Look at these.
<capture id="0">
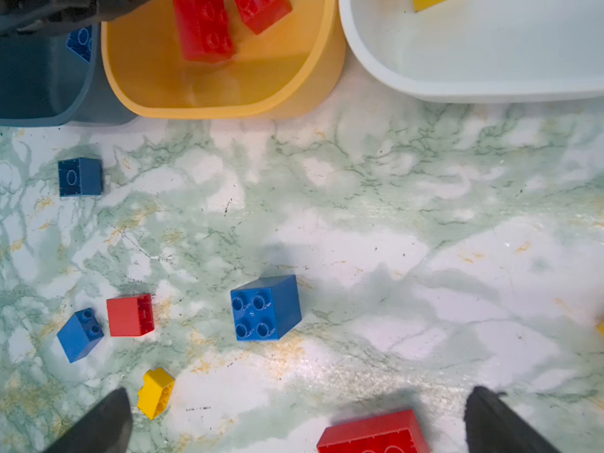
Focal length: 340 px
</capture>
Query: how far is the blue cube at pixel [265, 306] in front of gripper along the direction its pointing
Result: 107 mm
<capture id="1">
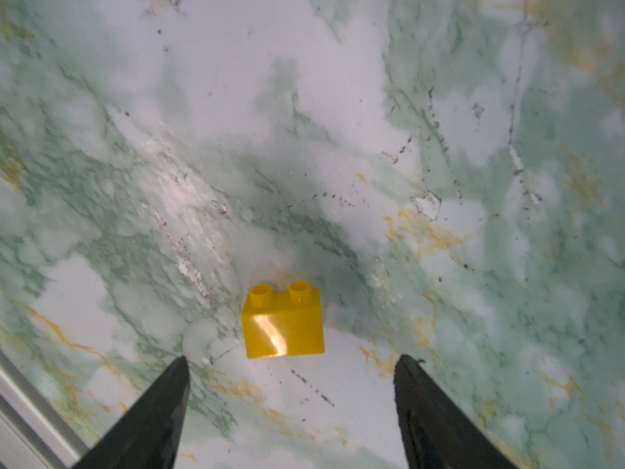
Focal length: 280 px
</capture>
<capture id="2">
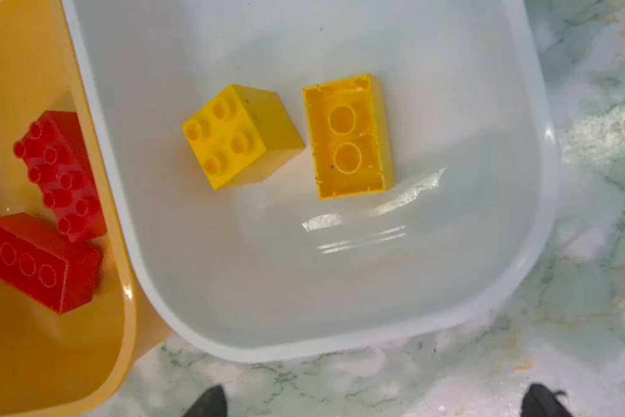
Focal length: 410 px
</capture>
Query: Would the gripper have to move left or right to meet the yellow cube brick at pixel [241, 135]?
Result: left
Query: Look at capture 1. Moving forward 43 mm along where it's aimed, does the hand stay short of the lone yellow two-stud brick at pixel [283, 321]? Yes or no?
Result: no
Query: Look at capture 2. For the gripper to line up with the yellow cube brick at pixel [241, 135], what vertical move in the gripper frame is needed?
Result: 23 mm up
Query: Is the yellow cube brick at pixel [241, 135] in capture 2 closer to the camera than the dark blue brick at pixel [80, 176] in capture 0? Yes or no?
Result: yes
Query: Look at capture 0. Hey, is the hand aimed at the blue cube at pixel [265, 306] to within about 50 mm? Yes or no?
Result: no
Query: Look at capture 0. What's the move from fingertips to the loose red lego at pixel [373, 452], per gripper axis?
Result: 48 mm right; 129 mm down; 63 mm forward
